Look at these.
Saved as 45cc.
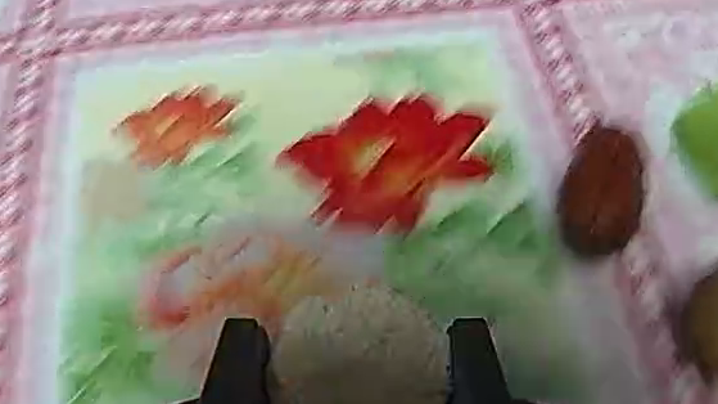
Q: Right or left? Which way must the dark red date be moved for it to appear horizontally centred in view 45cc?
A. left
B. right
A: A
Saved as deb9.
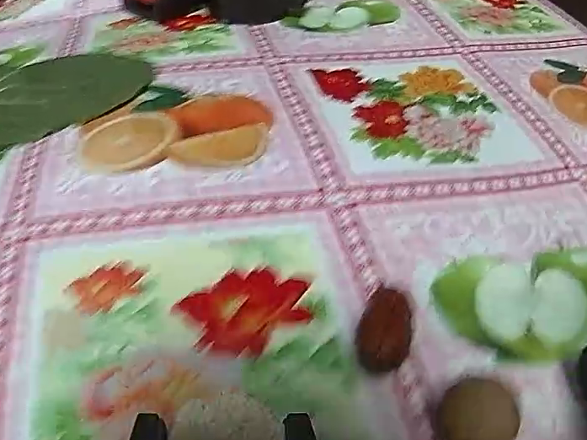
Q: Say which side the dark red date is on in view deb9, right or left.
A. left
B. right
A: B
